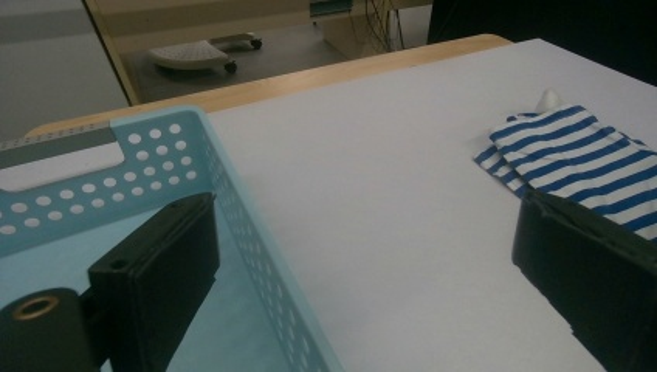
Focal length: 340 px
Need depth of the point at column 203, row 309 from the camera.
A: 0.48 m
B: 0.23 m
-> B
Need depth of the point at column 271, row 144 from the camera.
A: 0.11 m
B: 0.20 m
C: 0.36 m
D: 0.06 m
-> C
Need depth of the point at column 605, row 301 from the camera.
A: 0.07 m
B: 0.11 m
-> A
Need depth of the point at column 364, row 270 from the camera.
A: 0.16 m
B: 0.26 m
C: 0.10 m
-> B
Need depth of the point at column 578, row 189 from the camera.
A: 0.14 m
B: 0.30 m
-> B
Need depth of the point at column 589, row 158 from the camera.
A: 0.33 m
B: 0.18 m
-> A
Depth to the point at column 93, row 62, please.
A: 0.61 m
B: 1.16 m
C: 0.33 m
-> B
